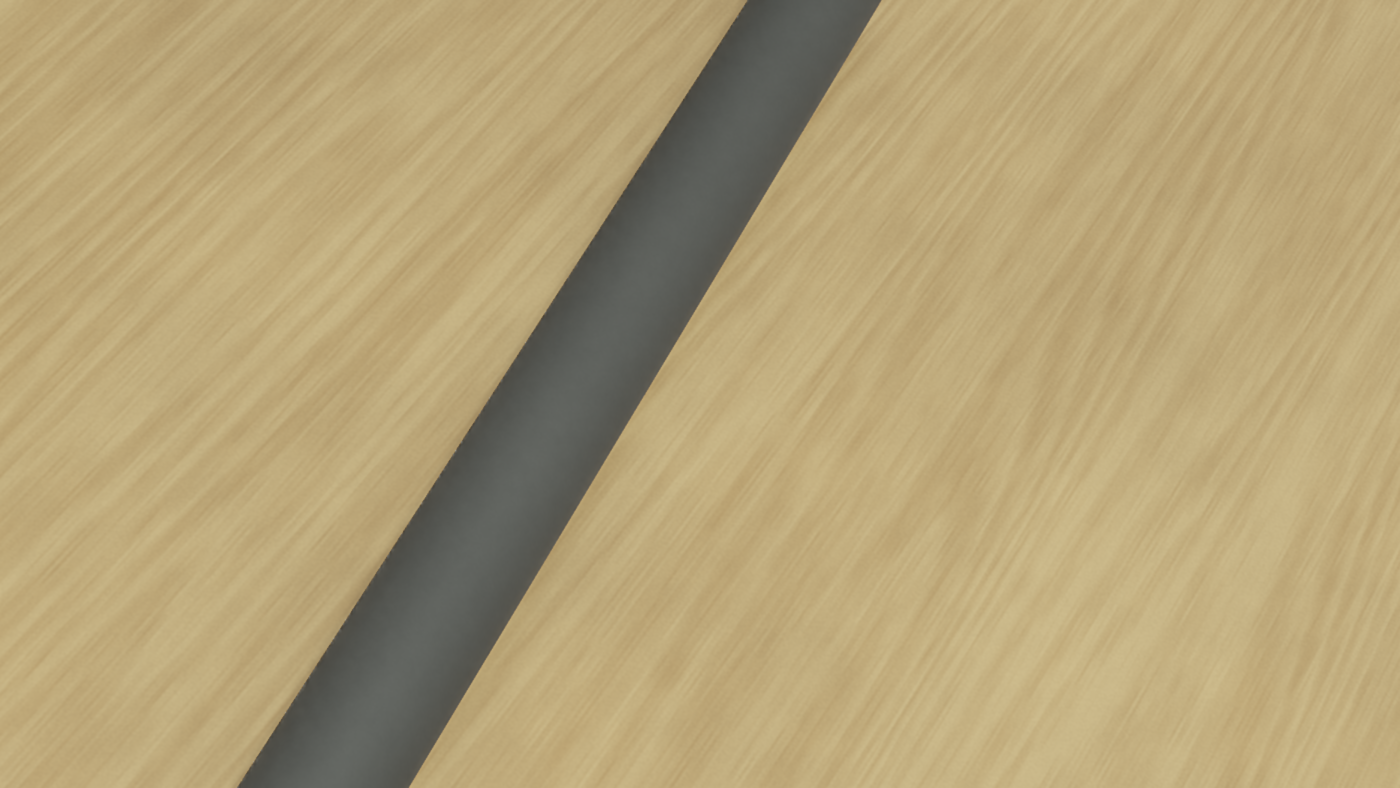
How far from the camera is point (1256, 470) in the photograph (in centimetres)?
77.0

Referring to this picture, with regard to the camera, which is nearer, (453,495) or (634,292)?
(453,495)

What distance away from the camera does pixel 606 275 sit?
70.9 cm

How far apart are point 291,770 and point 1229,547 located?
0.753 feet

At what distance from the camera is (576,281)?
27.97 inches

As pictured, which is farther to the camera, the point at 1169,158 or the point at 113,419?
the point at 1169,158

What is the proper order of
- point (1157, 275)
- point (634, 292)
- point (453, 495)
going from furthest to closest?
point (1157, 275) > point (634, 292) > point (453, 495)

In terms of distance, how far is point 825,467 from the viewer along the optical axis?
2.393 feet

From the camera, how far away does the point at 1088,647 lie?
72.2cm

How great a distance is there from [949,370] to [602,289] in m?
0.090

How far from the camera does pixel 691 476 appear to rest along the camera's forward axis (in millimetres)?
716

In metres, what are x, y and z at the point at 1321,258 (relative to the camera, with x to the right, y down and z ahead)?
(0.140, -0.030, 0.821)

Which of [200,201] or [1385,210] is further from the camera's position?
[1385,210]

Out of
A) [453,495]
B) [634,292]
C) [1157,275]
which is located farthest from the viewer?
[1157,275]

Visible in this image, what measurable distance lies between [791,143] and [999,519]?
92 millimetres

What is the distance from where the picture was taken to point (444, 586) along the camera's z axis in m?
0.645

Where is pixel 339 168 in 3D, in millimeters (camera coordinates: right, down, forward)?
(-73, -45, 738)

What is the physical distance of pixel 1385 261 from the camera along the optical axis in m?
0.828

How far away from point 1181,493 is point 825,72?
116 millimetres

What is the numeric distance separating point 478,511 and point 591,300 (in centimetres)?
6.2

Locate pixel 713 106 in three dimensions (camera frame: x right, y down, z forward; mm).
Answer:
(3, -59, 750)

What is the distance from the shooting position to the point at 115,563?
656mm
